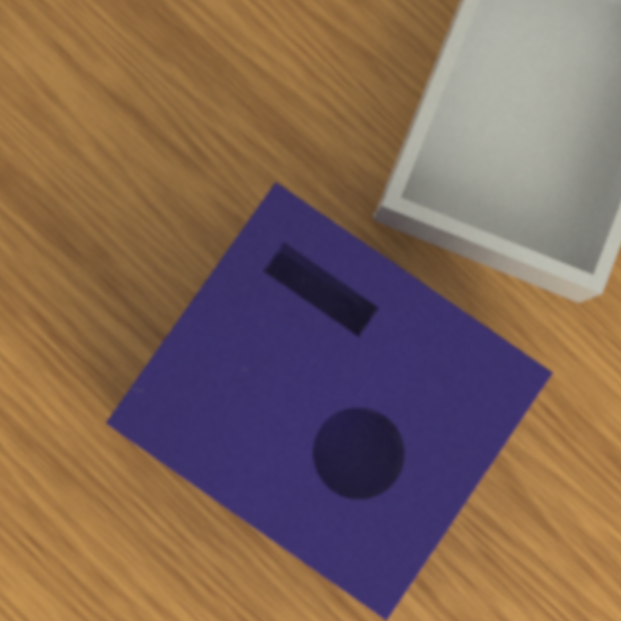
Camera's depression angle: 83°
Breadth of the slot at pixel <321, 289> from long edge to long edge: 1 cm
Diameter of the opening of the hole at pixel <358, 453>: 3 cm
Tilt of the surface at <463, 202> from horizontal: 0°
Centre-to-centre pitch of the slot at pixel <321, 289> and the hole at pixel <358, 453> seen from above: 5 cm
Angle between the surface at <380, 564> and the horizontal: 0°
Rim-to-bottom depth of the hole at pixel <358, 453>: 2 cm
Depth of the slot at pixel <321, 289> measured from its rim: 2 cm
